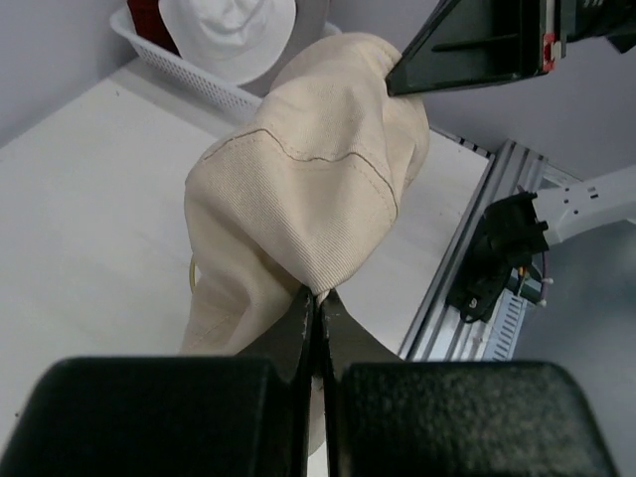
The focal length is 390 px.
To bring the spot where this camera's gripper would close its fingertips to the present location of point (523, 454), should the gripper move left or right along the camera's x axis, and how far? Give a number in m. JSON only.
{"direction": "right", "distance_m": 0.017}

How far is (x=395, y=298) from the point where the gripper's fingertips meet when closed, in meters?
0.459

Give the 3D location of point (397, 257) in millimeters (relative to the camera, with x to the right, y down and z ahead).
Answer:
(121, 26, 625)

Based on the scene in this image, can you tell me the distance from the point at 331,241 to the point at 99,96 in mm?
744

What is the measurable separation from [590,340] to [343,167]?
628 mm

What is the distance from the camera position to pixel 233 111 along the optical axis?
69.6 centimetres

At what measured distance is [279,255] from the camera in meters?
0.141

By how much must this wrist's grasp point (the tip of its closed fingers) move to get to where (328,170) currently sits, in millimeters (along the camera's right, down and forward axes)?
(5, -47, 10)

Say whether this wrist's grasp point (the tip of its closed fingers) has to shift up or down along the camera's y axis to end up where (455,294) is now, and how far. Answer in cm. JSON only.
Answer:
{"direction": "down", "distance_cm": 6.4}

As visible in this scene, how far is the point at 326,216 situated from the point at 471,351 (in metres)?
0.500

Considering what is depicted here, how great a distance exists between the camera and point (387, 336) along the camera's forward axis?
0.558m

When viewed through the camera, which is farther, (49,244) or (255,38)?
(255,38)

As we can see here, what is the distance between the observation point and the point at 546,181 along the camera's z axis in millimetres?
755

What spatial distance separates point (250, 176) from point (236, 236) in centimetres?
2.5

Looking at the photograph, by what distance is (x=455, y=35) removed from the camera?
0.773 ft

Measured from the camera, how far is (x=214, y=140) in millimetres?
688

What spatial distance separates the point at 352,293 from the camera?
0.583 m

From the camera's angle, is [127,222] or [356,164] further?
[127,222]

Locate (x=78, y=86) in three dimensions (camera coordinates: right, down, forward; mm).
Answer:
(-439, -279, 692)

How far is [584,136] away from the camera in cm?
71.7

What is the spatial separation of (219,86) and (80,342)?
426 mm

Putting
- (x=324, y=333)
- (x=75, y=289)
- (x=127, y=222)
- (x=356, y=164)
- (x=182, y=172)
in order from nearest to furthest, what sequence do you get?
(x=324, y=333) → (x=356, y=164) → (x=75, y=289) → (x=127, y=222) → (x=182, y=172)

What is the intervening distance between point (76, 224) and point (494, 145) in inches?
31.17

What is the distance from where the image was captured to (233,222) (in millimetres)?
155

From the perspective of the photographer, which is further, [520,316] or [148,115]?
[148,115]

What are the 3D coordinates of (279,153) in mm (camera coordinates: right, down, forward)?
(-17, -35, 156)

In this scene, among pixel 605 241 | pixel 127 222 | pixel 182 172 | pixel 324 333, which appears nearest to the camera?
pixel 324 333
